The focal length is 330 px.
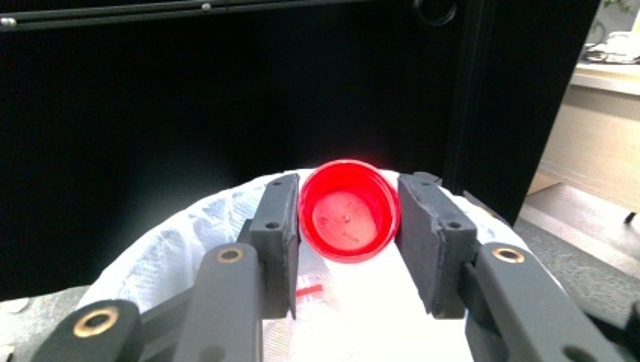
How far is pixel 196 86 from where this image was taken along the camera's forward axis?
3.670ft

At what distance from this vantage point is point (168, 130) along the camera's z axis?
1.146 metres

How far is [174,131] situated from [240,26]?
429 millimetres

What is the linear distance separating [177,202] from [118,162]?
0.256 meters

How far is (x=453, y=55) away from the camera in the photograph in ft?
4.855

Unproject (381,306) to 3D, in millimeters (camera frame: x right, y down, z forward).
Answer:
(55, 112, 290)

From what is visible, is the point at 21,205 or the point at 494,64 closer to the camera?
the point at 21,205

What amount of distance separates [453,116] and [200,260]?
4.931 ft

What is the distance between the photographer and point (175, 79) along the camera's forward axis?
1084mm

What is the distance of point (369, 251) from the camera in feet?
0.325

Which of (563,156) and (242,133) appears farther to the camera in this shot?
(563,156)

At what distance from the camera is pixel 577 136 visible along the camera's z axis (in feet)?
4.699

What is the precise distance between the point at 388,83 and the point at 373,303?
4.150ft

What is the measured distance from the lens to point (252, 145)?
1295 millimetres

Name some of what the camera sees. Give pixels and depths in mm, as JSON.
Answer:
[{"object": "round red plastic cap", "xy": [347, 210], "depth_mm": 119}]

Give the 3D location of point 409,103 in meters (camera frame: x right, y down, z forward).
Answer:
(0.414, -0.354, 1.501)

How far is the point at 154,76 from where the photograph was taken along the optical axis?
1.057 metres
